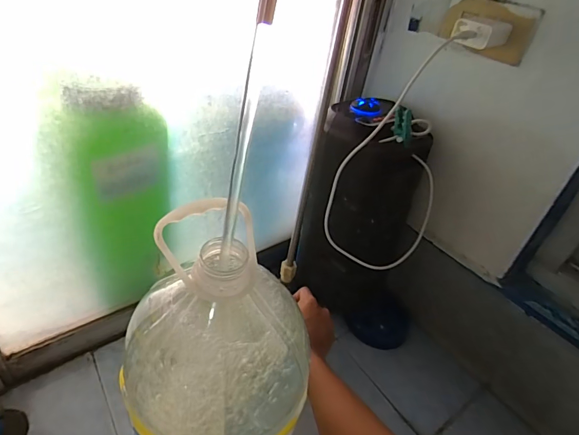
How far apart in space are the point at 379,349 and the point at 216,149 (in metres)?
0.480

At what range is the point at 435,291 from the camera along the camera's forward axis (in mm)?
760

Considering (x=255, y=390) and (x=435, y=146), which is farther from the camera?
(x=435, y=146)

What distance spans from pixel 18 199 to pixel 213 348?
348mm

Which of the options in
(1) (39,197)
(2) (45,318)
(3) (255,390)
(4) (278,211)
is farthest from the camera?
(4) (278,211)

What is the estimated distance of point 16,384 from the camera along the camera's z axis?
1.971ft

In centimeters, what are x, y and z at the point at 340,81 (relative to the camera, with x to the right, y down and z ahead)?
(8.6, -24.3, 67.2)

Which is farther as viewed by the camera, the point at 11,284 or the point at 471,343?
the point at 471,343

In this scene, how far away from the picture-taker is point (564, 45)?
1.584 ft

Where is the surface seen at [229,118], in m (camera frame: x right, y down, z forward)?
(-0.094, -0.153, 0.568)

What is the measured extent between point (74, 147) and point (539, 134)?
601 mm

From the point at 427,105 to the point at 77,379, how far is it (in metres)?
0.728

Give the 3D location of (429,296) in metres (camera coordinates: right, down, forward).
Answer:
(0.253, 0.139, 0.773)

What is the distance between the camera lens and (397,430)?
67.6cm

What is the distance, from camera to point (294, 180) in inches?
30.38

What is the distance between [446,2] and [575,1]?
153 mm

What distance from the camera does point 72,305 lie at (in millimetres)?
602

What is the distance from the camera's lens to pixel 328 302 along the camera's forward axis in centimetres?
78.6

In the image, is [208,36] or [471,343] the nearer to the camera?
[208,36]

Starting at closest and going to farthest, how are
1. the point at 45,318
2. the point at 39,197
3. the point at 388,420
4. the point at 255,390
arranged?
the point at 255,390
the point at 39,197
the point at 45,318
the point at 388,420

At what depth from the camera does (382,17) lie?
630 mm

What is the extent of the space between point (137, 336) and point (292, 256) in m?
0.383

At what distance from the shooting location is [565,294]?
0.643 meters
